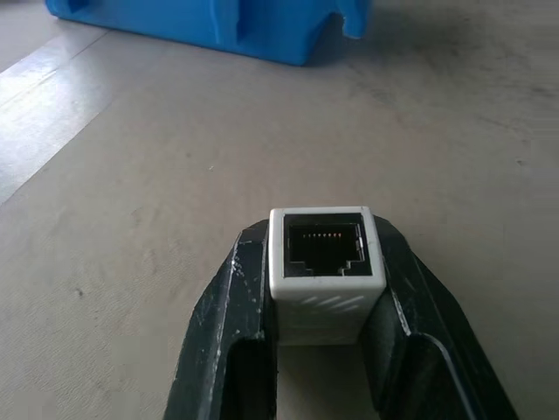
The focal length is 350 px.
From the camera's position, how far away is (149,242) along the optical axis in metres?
0.107

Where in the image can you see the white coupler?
(326,263)

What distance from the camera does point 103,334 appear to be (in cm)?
8.9

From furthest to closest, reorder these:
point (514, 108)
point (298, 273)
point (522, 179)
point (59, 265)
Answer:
point (514, 108) → point (522, 179) → point (59, 265) → point (298, 273)

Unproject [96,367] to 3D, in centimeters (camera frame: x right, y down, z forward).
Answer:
(-4.5, 3.9, 8.4)

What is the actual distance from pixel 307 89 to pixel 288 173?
5.4cm

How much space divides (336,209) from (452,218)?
5.5cm

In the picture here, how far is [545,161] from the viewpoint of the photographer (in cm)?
12.9

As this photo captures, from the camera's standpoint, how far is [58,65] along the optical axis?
0.558ft

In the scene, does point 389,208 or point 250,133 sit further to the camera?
point 250,133

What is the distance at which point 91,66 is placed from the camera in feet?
0.556

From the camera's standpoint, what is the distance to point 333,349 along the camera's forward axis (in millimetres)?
85

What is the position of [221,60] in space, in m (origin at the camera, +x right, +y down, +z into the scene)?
(-0.030, -0.075, 0.172)

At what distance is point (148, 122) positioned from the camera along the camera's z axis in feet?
0.469

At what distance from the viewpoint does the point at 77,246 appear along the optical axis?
0.106 meters

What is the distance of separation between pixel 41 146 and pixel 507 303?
0.169 m

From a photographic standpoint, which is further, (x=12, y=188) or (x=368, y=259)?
(x=12, y=188)

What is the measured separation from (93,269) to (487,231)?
122mm
